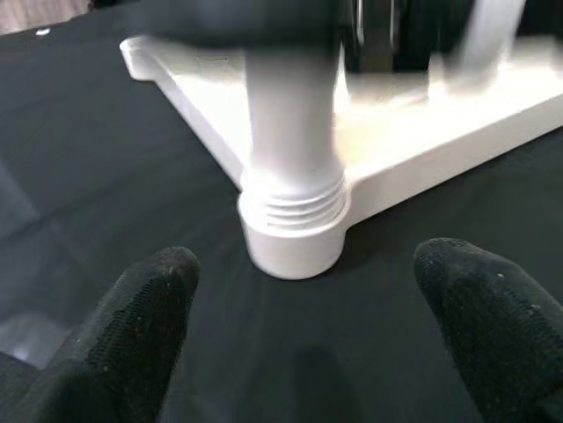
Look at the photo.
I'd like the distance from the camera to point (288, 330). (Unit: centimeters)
approx. 16.8 centimeters
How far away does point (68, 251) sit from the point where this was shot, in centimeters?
approx. 20.7 centimeters
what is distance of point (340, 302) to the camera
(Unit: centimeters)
approx. 17.7 centimeters
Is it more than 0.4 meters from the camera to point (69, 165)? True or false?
false
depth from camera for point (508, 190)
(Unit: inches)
approx. 9.4 inches
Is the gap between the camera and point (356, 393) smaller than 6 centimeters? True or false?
false
